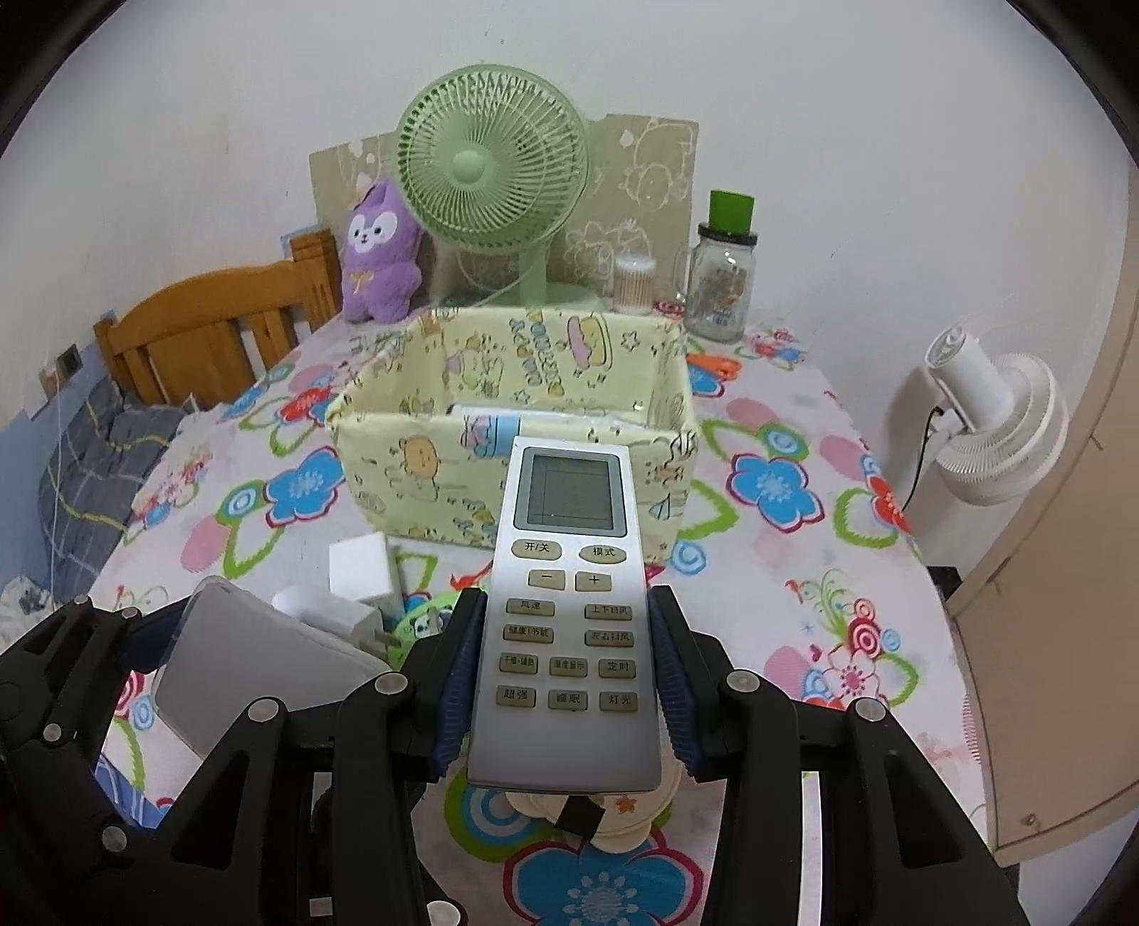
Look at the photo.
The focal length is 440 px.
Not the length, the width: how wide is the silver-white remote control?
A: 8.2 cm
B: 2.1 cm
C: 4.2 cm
C
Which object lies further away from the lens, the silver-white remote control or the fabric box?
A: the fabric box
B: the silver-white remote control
A
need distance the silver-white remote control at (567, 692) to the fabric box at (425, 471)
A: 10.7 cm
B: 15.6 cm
B
